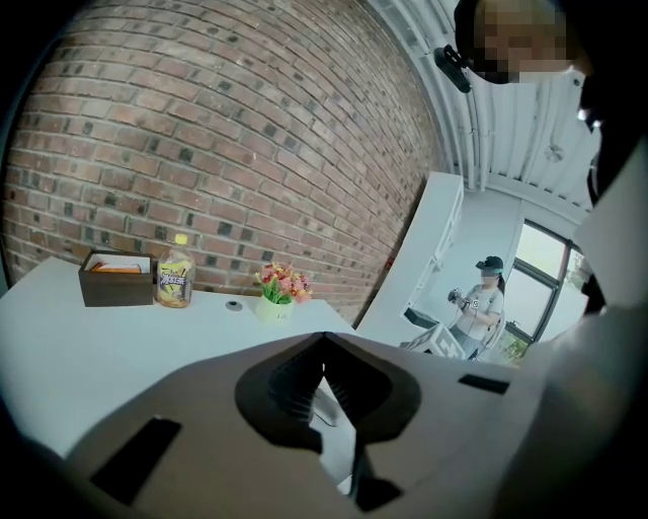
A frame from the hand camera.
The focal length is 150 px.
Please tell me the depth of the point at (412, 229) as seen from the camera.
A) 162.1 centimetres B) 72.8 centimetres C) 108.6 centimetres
C) 108.6 centimetres
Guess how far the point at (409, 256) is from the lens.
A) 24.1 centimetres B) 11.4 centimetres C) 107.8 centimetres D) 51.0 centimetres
C) 107.8 centimetres
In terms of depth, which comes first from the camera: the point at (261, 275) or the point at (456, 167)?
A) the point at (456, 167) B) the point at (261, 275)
B) the point at (261, 275)
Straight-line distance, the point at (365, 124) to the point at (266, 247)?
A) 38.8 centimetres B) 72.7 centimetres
B) 72.7 centimetres
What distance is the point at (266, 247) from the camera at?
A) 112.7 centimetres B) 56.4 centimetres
B) 56.4 centimetres
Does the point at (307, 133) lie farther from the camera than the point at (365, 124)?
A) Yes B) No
B) No
